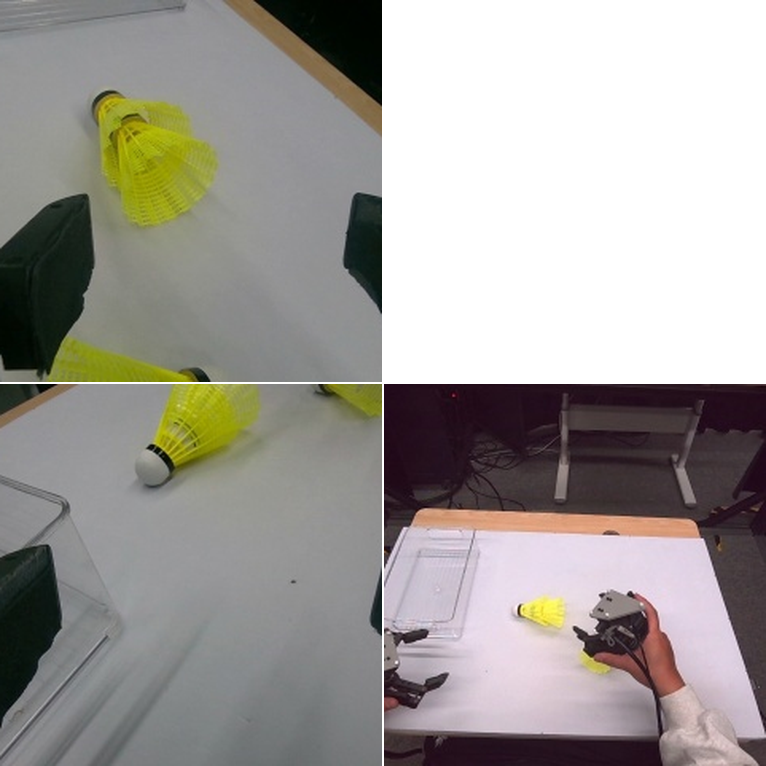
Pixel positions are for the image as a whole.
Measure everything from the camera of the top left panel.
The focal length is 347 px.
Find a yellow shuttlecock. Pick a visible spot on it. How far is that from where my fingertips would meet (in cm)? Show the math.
Where the fingertips would meet: at (215, 217), depth ~ 11.2 cm
Yellow shuttlecock: at (150, 156), depth ~ 21.9 cm
Forward = object depth - fingertip depth = 21.9 - 11.2 = 10.7 cm
Right of the fingertips ~ -3.3 cm
Down from the fingertips ~ -3.1 cm
Straight-line distance = sqrt(forward**2 + right**2 + down**2) = sqrt(10.7**2 + (-3.3)**2 + (-3.1)**2) = 11.6 cm
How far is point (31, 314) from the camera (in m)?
0.06
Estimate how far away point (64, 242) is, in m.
0.07
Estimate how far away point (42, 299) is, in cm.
6.5
